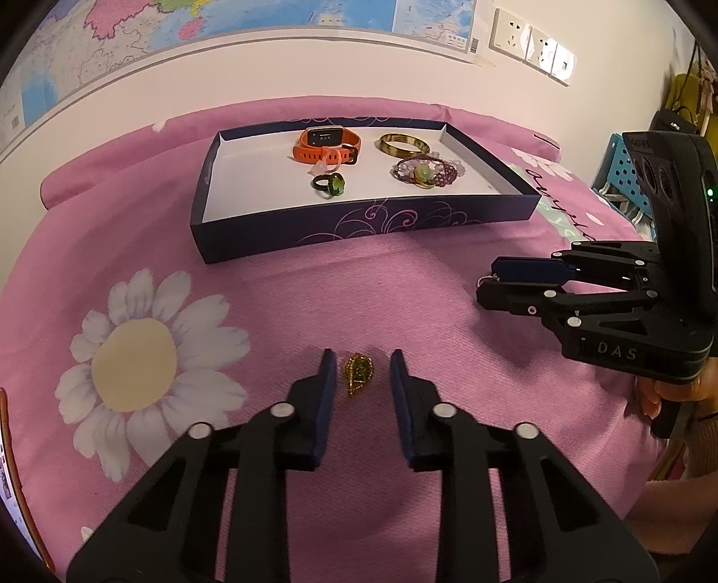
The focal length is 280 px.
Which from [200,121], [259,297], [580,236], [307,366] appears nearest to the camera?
[307,366]

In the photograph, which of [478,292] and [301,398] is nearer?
[301,398]

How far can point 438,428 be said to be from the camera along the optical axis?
7.1cm

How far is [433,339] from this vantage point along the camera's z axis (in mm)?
143

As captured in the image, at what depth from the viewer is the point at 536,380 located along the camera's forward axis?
13.0 cm

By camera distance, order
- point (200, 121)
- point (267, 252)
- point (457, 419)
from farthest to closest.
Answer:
1. point (200, 121)
2. point (267, 252)
3. point (457, 419)

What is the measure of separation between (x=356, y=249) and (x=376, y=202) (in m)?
0.034

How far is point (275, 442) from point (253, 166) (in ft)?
0.823

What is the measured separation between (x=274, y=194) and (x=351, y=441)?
19.0 cm

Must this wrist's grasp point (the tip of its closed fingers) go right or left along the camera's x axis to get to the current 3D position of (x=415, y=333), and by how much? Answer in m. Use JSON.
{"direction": "right", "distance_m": 0.029}

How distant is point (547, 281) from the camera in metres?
0.151

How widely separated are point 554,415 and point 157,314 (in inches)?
9.32

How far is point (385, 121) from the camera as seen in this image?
0.300 m

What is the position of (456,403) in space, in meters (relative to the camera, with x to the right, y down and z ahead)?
(0.046, 0.056, 0.120)

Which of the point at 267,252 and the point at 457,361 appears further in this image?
the point at 267,252

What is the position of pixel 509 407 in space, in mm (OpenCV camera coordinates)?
(77, 62, 120)

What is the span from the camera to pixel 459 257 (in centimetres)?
18.9

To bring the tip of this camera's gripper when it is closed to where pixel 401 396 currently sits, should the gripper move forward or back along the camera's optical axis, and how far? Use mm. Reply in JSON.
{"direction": "back", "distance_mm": 42}

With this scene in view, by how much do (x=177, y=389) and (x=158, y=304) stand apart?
0.059 meters

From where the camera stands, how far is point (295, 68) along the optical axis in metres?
0.279

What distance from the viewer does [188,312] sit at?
0.135 metres

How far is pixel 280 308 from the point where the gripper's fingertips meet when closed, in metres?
0.053

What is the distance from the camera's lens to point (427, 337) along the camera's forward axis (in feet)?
0.474

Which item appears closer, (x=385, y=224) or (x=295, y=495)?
(x=295, y=495)

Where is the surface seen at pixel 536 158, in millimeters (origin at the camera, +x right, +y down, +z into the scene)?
(331, -246, 401)

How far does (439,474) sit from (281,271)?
0.139m

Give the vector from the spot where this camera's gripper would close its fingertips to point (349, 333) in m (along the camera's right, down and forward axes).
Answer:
(-0.006, -0.012, 0.010)
